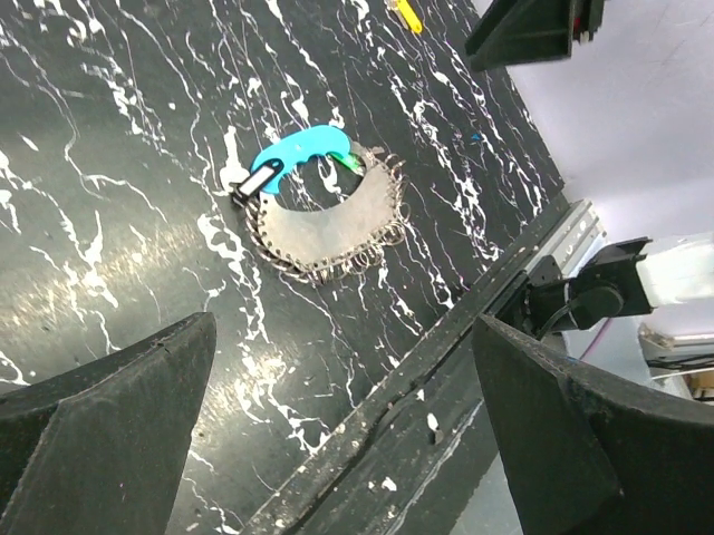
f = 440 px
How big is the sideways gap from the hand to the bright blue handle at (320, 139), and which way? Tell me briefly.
2.5 centimeters left or so.
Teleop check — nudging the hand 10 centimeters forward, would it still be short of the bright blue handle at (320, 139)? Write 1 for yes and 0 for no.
1
